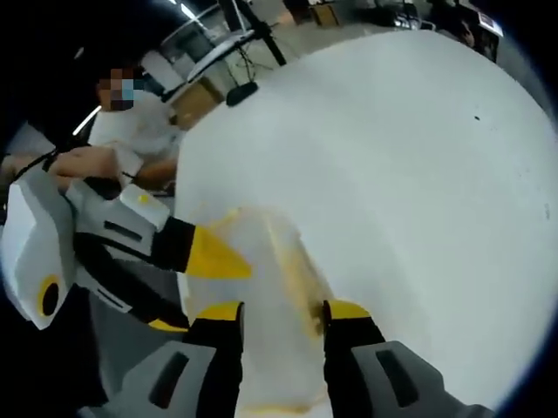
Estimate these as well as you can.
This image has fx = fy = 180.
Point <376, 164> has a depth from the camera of 0.199 meters.
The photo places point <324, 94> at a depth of 0.292 meters.
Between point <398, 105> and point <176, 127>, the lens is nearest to point <398, 105>.
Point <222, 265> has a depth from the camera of 0.107 meters.
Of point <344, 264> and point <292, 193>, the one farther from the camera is point <292, 193>.
